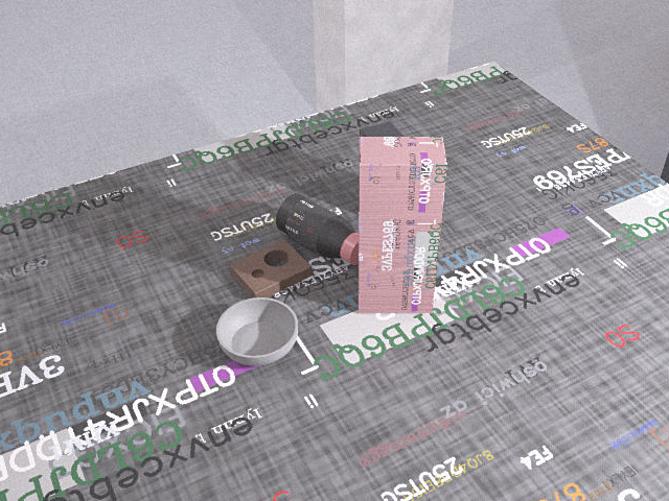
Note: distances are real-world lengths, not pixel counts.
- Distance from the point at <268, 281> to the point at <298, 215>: 79 millimetres
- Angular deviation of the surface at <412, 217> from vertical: 0°
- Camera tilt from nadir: 48°
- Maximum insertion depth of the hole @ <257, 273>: 5 millimetres
